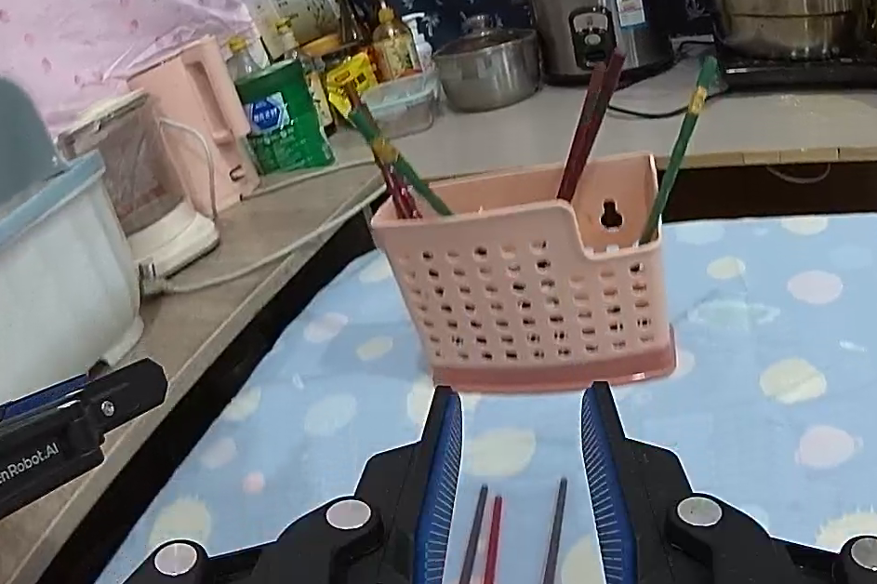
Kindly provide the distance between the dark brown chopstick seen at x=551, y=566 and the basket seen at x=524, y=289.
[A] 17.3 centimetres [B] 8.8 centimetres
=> A
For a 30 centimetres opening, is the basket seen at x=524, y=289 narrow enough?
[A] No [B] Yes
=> B
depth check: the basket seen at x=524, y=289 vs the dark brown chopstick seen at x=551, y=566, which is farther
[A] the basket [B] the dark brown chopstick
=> A
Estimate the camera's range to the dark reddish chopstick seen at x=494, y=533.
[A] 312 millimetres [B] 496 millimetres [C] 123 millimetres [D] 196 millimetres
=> A
